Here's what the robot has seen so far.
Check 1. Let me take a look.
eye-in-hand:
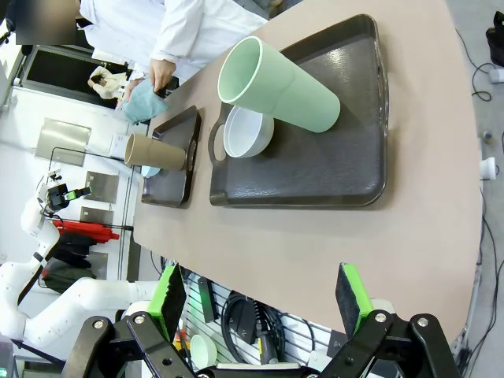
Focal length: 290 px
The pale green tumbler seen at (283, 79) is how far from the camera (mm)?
About 303 millimetres
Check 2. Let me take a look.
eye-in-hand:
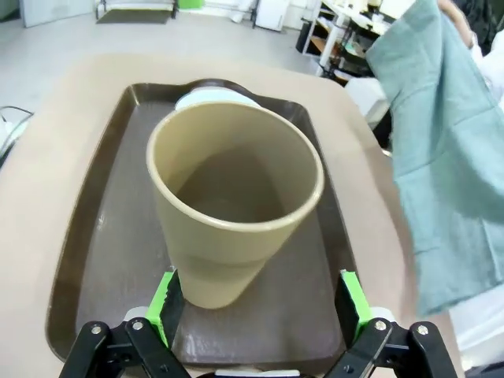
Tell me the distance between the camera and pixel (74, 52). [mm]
About 2054 millimetres
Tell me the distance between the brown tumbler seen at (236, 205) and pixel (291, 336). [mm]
About 130 millimetres
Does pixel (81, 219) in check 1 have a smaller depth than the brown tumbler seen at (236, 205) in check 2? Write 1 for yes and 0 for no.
0
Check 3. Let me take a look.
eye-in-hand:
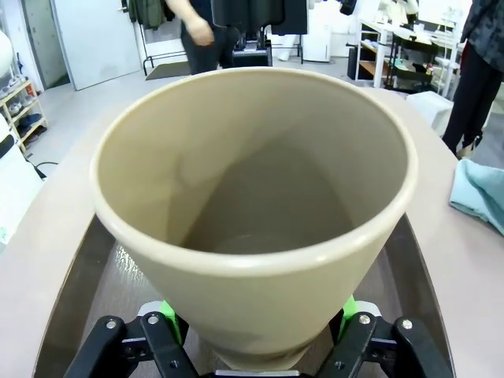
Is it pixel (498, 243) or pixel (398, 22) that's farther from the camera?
Pixel (398, 22)
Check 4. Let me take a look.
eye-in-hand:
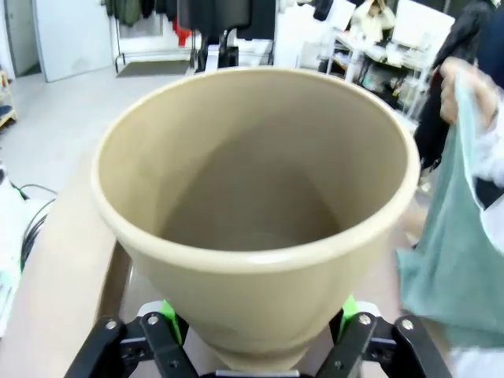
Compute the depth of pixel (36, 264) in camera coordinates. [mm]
About 314 millimetres
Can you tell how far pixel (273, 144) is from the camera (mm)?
About 121 millimetres
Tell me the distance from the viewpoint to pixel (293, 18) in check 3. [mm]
About 236 millimetres
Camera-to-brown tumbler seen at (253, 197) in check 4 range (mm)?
About 137 millimetres
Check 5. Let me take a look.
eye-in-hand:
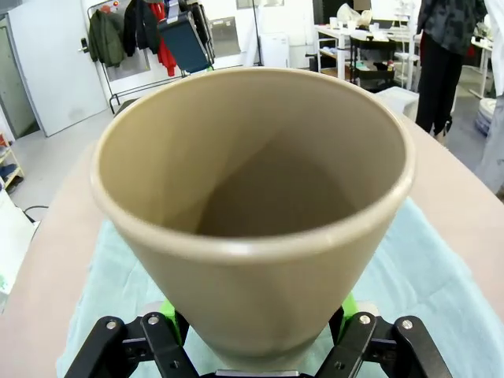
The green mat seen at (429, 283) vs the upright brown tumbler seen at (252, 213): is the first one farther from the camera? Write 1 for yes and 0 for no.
1
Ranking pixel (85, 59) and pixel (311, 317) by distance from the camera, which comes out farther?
Pixel (85, 59)
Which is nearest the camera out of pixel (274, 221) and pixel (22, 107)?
Pixel (274, 221)
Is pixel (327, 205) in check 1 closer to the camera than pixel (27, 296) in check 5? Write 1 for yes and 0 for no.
0
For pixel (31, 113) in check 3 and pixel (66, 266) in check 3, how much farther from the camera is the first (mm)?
About 2160 millimetres
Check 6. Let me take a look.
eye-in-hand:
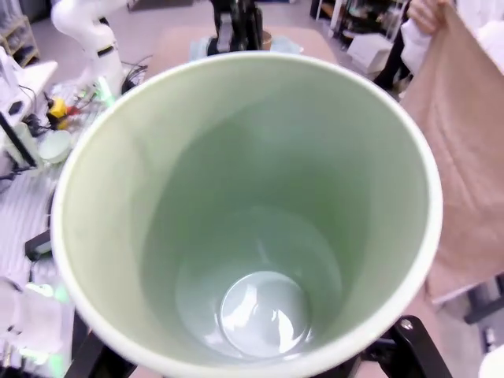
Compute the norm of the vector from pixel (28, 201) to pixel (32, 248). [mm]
About 198 millimetres
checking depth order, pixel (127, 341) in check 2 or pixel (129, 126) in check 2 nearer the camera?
Pixel (127, 341) in check 2
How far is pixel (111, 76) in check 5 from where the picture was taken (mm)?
About 3221 millimetres
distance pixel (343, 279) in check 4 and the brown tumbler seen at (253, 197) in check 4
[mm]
About 81 millimetres
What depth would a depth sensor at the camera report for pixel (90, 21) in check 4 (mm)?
About 2757 millimetres
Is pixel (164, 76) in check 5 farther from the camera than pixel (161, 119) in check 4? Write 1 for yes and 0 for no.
1
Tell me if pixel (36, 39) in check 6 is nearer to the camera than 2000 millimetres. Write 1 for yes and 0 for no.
0
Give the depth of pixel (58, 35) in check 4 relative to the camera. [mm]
About 2688 millimetres
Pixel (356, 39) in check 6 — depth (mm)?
About 2291 millimetres
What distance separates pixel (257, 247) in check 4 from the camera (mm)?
About 148 millimetres
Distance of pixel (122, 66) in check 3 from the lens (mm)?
About 3391 millimetres
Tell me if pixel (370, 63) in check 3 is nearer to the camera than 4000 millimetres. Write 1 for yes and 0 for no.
1
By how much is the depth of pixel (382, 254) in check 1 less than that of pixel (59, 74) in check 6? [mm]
1878 millimetres
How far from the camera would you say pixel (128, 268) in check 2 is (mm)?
About 242 millimetres
